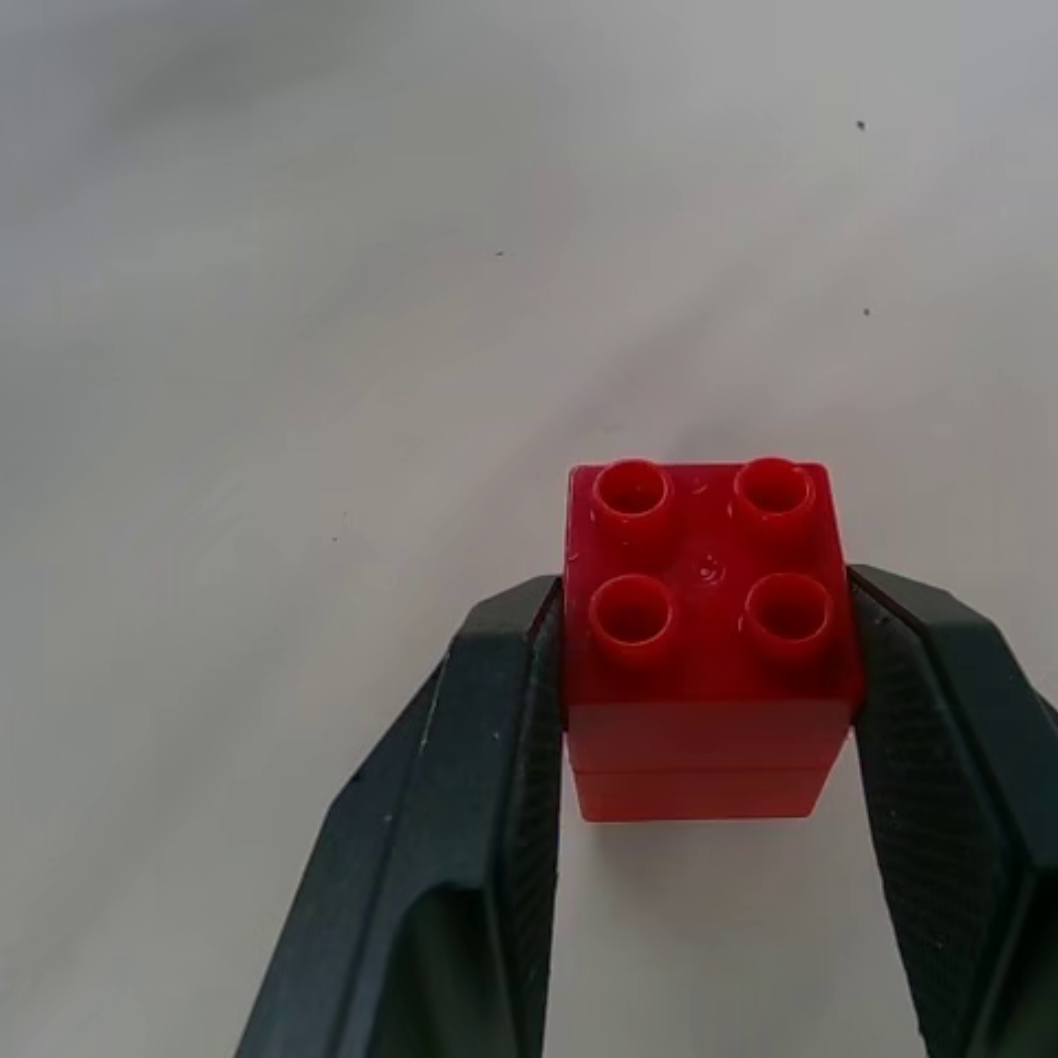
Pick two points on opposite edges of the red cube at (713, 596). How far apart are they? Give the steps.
True size: about 4.4 cm
Endpoints: (713, 463), (713, 818)
Apparent size = 818 - 463 = 355 px
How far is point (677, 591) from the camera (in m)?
0.09
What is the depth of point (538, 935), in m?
0.07
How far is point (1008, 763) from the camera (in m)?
0.06
